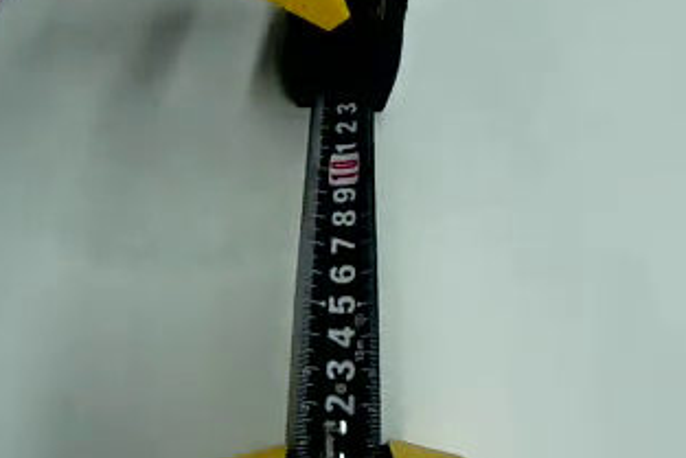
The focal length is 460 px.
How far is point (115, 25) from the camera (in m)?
0.222
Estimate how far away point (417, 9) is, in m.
0.226
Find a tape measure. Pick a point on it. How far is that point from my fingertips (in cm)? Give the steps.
Where the fingertips would meet: pixel (360, 439), depth ≈ 12.5 cm
Tape measure: pixel (334, 437), depth ≈ 11.3 cm
Ahead = object depth - fingertip depth = 11.3 - 12.5 = -1.2 cm
Right of the fingertips ≈ -0.7 cm
Down from the fingertips ≈ -0.6 cm
Straight-line distance = sqrt(ahead^2 + right^2 + down^2) = sqrt((-1.2)^2 + (-0.7)^2 + (-0.6)^2) = 1.5 cm
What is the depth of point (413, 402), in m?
0.134
